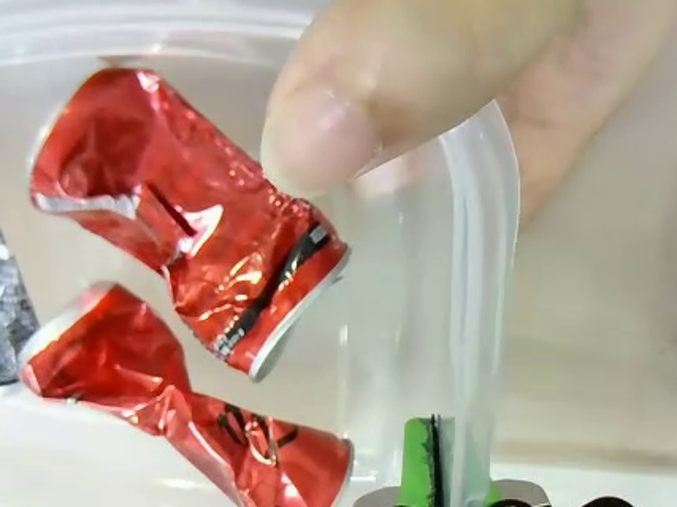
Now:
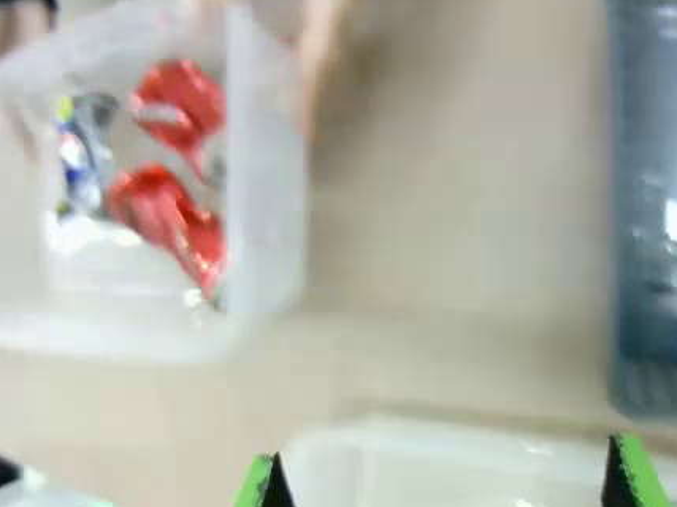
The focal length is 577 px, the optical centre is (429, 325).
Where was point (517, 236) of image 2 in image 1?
[632, 261]
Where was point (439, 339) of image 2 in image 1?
[512, 378]
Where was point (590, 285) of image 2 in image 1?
out of view
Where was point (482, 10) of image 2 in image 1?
out of view
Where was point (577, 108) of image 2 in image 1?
out of view
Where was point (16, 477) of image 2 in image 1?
out of view
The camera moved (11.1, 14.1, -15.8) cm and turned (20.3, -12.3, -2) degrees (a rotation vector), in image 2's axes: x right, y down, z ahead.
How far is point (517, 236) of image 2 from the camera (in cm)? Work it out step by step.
Same point in image 1: (632, 261)
Lens distortion: too large to triangulate
Estimated depth ≈ 43.1 cm
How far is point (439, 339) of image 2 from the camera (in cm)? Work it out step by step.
Same point in image 1: (512, 378)
Lens distortion: small
Corrected for the turn = (512, 378) rotated by (-20.3, 12.3, 2) degrees = (656, 618)
Parallax in y = 618 - 339 = 279 px
Pixels from centre = 618 - 325 = 293 px
Depth = (focal length * move down - pixels from centre * move ahead) / parallax = (577 * 14.1 - 293 * (-15.8)) / 279 = (8135.7 - (-4629.4)) / 279 = 12765.1 / 279 = 45.8 cm
